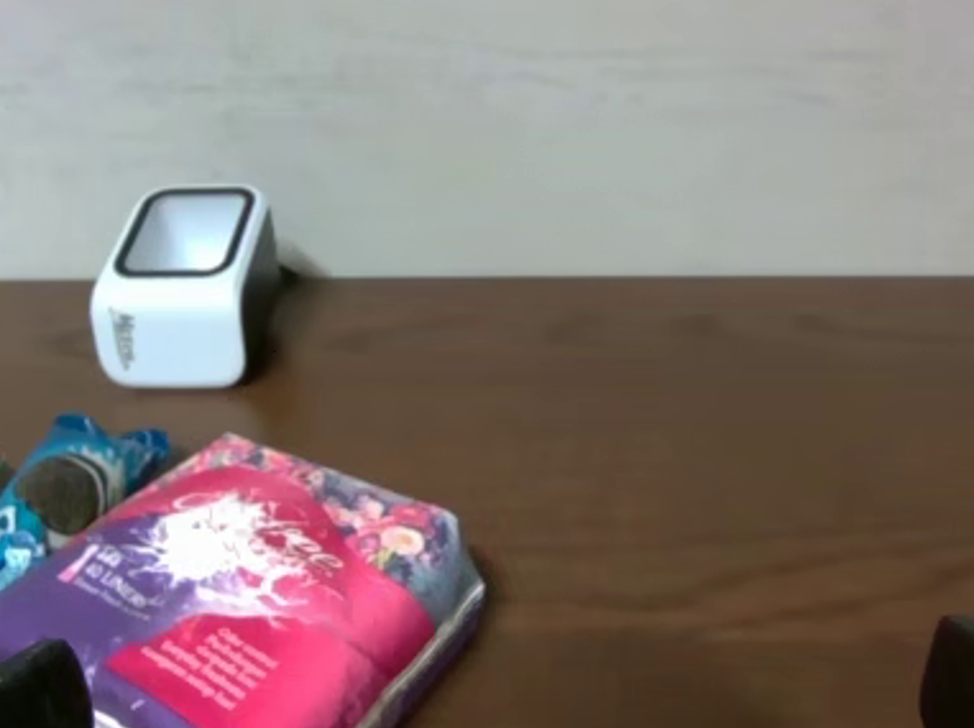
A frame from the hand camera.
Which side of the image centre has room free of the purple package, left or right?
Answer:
right
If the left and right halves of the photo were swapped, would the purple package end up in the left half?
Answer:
no
